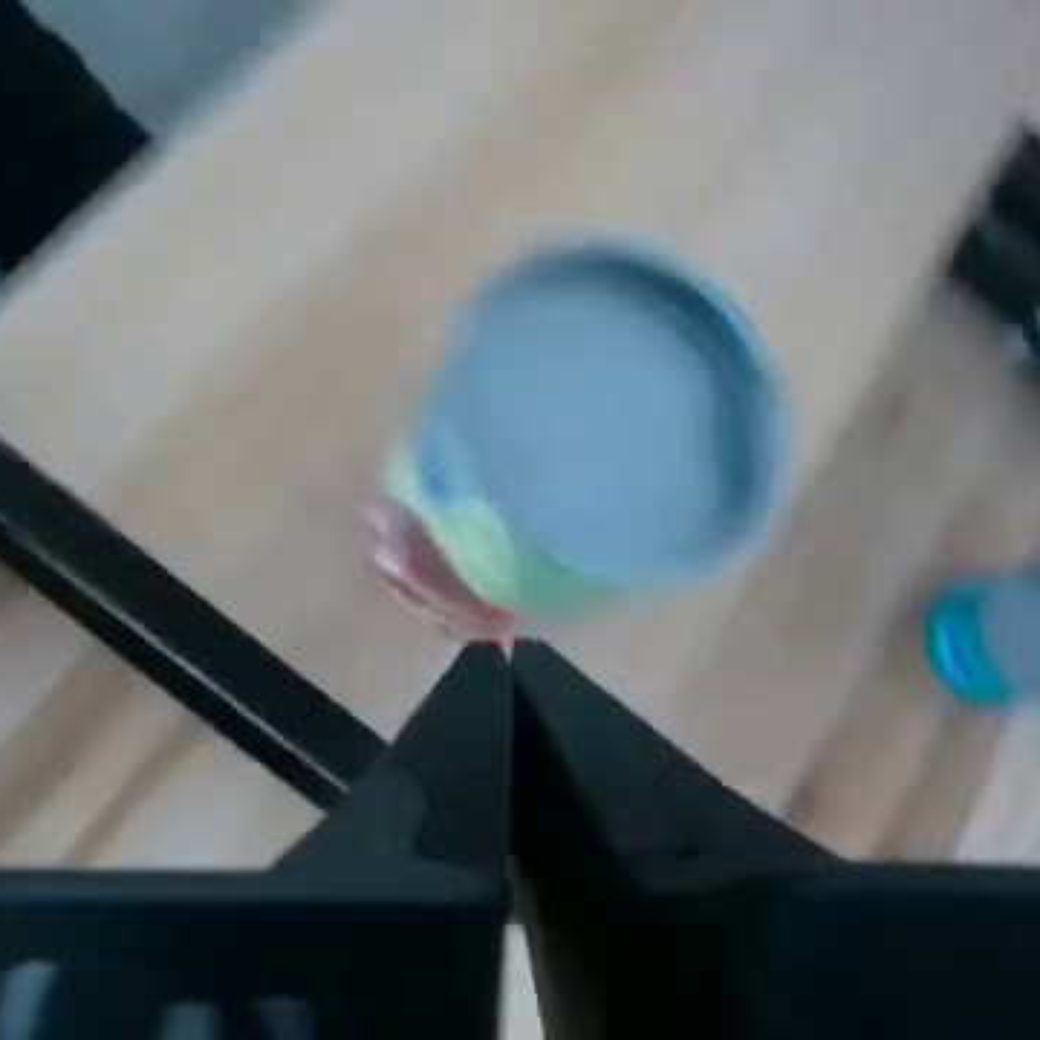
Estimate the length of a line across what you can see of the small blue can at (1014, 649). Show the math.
Actual size ≈ 5.3 cm
Endpoints: (1006, 572), (1020, 699)
Apparent size = √((1020 - 1006)² + (699 - 572)²) = 128 px
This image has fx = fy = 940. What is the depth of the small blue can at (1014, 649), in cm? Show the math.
Depth = focal length × actual size / apparent size = 940 × 5.3 / 128 = 38.9 cm
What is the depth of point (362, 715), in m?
0.21
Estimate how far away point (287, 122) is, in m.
0.24
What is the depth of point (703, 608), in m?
0.40
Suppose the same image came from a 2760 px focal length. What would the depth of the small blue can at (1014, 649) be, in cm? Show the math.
Depth = focal length × actual size / apparent size = 2760 × 5.3 / 128 = 114.3 cm
